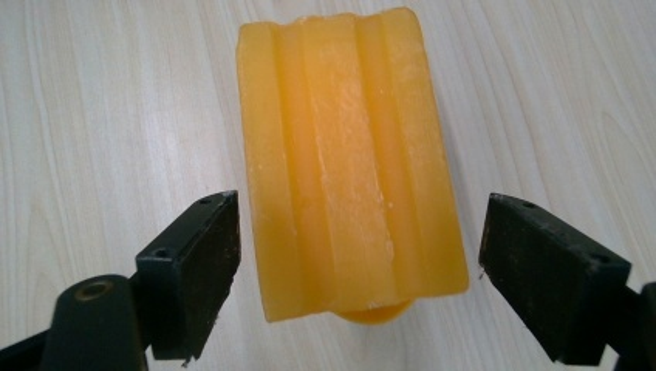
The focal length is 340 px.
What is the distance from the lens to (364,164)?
0.376 feet

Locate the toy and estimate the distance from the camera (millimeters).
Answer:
(348, 155), 115 millimeters

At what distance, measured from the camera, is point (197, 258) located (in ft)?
0.233

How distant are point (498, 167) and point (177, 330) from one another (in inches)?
7.59

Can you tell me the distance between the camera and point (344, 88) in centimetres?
11.8

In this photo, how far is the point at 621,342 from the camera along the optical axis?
61mm

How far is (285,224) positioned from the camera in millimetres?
112

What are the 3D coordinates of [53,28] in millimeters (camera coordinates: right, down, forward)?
(-173, -100, 212)

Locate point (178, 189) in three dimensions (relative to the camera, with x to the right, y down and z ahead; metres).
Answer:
(-0.088, 0.002, 0.199)

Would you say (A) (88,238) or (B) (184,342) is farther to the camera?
(A) (88,238)

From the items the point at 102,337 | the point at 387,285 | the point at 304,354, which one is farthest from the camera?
the point at 304,354

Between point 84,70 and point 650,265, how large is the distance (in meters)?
0.360

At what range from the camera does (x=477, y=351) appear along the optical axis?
18.7 cm

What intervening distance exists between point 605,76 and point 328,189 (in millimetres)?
211

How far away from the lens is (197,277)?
7.1 centimetres

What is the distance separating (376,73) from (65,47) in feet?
0.685

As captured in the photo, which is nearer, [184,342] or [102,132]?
[184,342]

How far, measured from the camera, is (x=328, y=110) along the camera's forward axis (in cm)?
11.7
